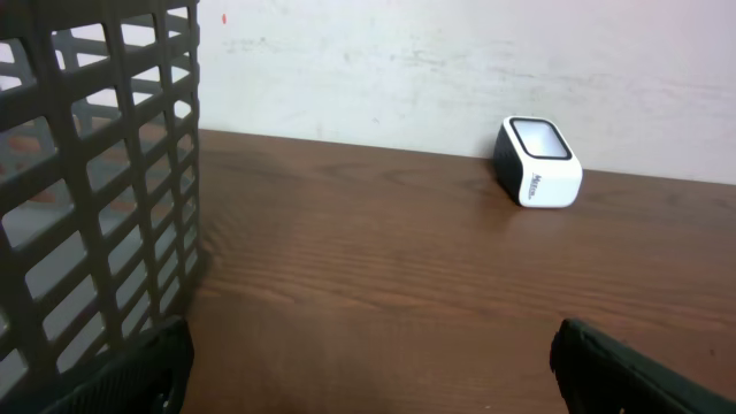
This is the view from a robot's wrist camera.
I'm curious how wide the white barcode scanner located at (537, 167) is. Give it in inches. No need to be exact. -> approximately 5 inches
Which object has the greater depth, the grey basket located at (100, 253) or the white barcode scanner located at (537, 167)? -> the white barcode scanner
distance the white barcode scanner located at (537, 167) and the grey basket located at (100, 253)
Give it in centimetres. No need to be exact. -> approximately 46 centimetres
